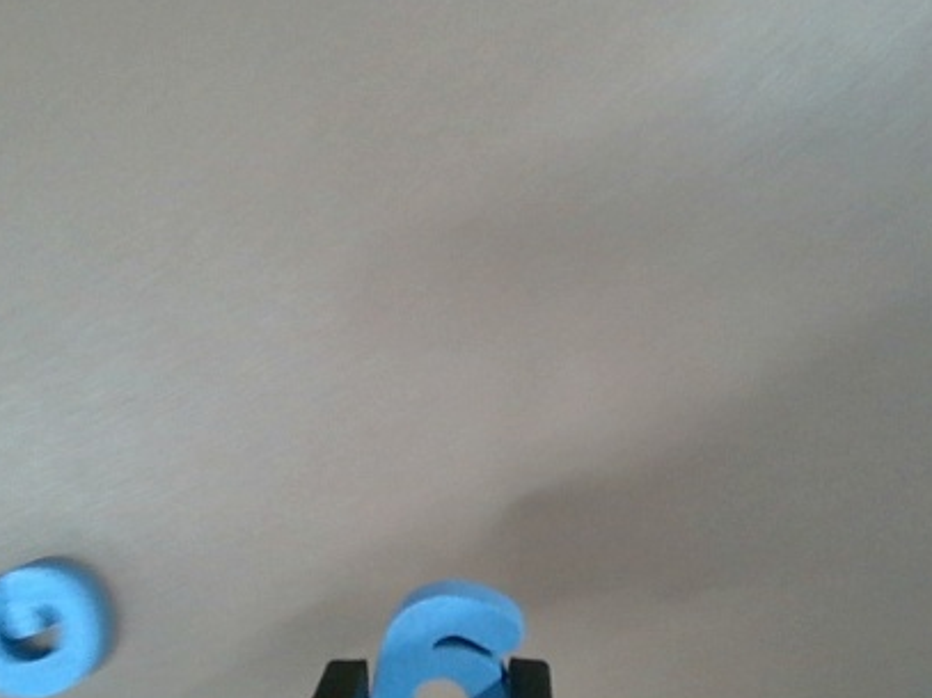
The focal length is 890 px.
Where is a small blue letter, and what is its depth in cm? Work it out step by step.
Position in the image: (33, 632)
Opposite edges: (9, 574), (62, 690)
Span in the image = √((62 − 9)² + (690 − 574)²) = 128 px
Physical span ≈ 3.0 cm
Depth = focal length × physical span ÷ span in the image = 890 × 3.0 ÷ 128 = 20.9 cm
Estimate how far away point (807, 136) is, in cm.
20.8
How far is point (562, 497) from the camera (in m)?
0.214
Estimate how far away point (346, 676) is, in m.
0.153
